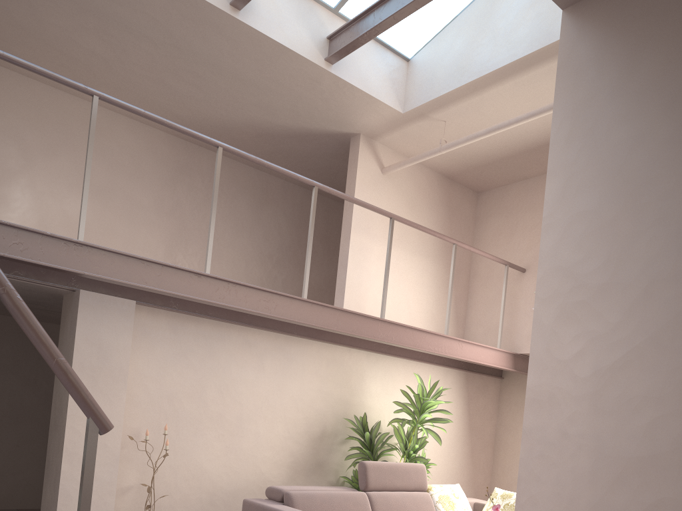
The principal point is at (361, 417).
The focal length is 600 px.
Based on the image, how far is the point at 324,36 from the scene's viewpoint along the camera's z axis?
5.14 metres

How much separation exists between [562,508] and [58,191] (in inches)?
250

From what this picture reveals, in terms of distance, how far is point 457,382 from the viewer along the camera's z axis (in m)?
7.28

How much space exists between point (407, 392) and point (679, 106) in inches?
195

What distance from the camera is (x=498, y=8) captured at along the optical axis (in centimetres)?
497

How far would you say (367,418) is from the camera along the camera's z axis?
251 inches

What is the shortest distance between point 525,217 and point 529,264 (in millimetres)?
579

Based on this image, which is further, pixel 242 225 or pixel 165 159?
pixel 242 225

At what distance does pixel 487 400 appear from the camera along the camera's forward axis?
7.67m

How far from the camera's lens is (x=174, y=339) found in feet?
16.3

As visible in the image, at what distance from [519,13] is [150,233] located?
4.18 metres

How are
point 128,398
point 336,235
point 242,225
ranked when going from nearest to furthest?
1. point 128,398
2. point 242,225
3. point 336,235

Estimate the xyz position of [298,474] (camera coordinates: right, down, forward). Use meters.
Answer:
(-0.61, 0.56, 5.84)

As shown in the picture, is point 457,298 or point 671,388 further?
point 457,298

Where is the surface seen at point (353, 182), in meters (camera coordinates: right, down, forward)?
(-0.08, -2.43, 6.26)

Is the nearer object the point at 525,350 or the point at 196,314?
the point at 196,314

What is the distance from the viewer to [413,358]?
6707mm

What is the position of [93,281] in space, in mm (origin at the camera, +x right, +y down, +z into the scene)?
(-2011, -1019, 4532)

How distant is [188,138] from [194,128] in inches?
10.8

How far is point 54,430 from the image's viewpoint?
4.52 m

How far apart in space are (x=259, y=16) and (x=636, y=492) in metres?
5.04

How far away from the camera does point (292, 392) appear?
576 cm

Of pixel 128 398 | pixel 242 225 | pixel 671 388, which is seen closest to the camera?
pixel 671 388
